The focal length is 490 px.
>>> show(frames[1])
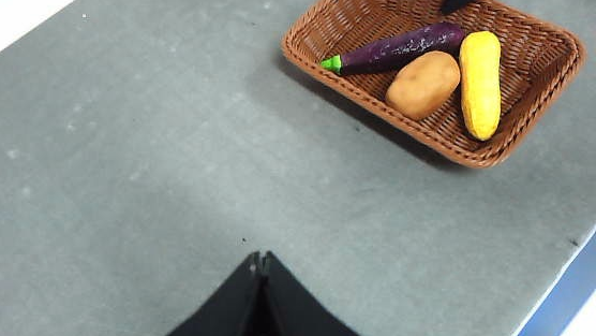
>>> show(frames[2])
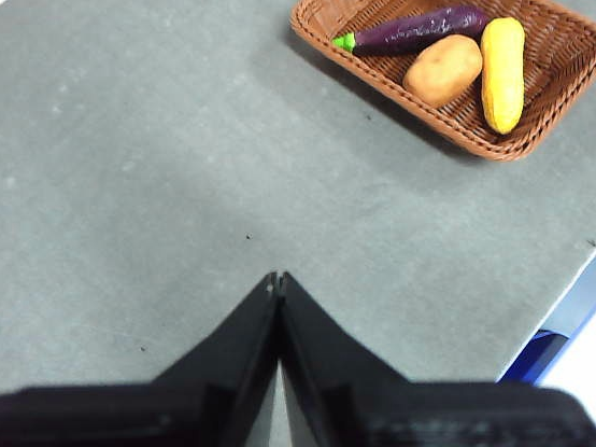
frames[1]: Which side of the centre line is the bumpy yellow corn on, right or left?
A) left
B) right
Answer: B
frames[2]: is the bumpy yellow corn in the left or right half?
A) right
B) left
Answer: A
